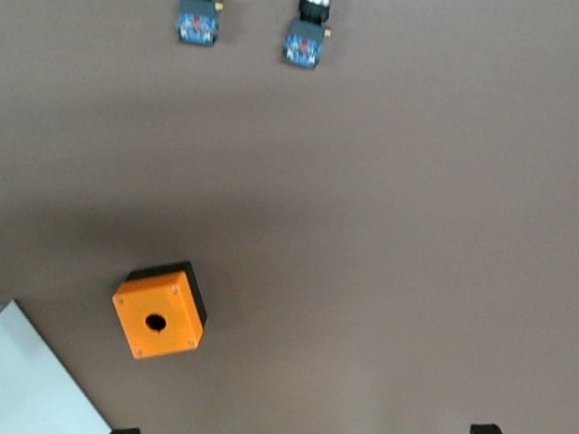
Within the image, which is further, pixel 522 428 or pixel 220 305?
pixel 522 428

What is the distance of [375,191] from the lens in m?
0.61

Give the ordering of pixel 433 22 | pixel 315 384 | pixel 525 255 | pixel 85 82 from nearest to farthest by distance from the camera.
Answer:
pixel 433 22, pixel 85 82, pixel 525 255, pixel 315 384

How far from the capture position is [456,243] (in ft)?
2.04

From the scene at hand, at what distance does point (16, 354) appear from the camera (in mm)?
631

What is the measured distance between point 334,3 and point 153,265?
13.59 inches

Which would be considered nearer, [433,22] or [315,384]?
[433,22]

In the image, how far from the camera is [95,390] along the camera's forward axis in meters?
0.71

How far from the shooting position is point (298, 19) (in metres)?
0.53

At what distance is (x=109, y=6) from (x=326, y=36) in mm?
212

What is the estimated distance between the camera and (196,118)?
592mm

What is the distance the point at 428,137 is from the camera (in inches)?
23.04

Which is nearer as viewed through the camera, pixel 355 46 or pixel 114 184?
pixel 355 46

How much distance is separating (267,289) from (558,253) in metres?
0.34

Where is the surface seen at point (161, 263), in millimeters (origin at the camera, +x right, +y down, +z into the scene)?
(-144, 54, 649)

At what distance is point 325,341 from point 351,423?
0.424 feet

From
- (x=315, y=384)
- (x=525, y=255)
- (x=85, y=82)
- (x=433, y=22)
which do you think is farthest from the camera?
(x=315, y=384)

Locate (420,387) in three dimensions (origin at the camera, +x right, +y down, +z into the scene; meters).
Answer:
(0.167, 0.217, 0.690)

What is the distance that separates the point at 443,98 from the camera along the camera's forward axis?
57.1 centimetres

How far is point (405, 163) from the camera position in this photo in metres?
0.59

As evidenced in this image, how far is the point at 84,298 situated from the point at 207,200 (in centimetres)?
19.2

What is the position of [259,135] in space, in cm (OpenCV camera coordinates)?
(-3.1, -8.5, 59.5)

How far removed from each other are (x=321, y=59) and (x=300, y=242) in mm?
200
